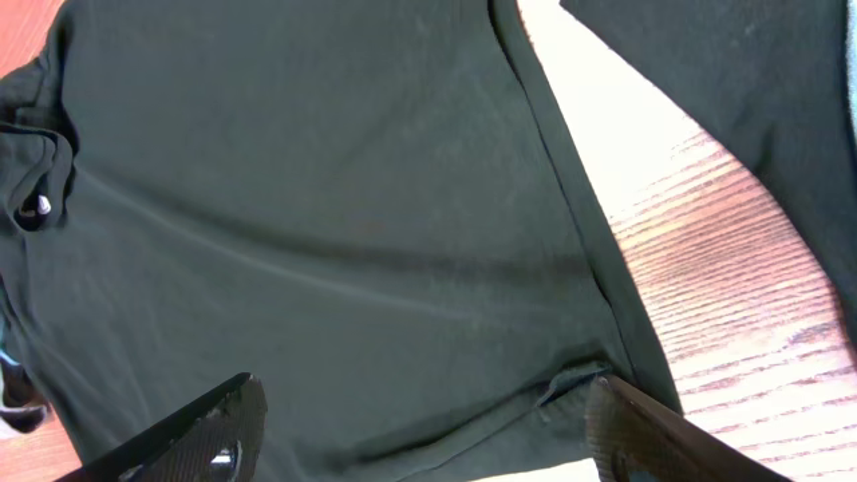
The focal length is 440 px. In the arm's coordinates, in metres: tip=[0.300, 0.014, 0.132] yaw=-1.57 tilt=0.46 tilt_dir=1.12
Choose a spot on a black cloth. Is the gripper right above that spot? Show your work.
Black cloth: pixel (742, 58)
Spot straight below the gripper: (539, 250)
Error right in the image ≈ 0.073 m
Error up in the image ≈ 0.087 m
Image right, in the arm's axes = (cos(yaw), sin(yaw)) = (cos(-1.57), sin(-1.57)) = (0.001, -1.000)
Image up, in the arm's axes = (-sin(yaw), cos(yaw)) = (1.000, 0.001)
Move = error right × image right + error up × image up = 0.073 × (0.001, -1.000) + 0.087 × (1.000, 0.001) = (0.087, -0.073) m
Target = tip + move = (0.300, 0.014) + (0.087, -0.073) = (0.387, -0.059) m
Length of the move = √(0.087² + (-0.073)²) = 0.114 m
Lined up (within 0.02 m)? 0.114 ≥ 0.02, so no
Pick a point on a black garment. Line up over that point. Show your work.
Black garment: pixel (323, 228)
Spot straight below the gripper: (539, 250)
Error right in the image ≈ -0.137 m
Error up in the image ≈ -0.002 m
Image right, in the arm's axes = (cos(yaw), sin(yaw)) = (cos(-1.57), sin(-1.57)) = (0.001, -1.000)
Image up, in the arm's axes = (-sin(yaw), cos(yaw)) = (1.000, 0.001)
Move = error right × image right + error up × image up = -0.137 × (0.001, -1.000) + (-0.002) × (1.000, 0.001) = (-0.002, 0.137) m
Target = tip + move = (0.300, 0.014) + (-0.002, 0.137) = (0.298, 0.151) m
Length of the move = √((-0.002)² + 0.137²) = 0.137 m
Lined up already (within 0.02 m)? 0.137 ≥ 0.02, so no
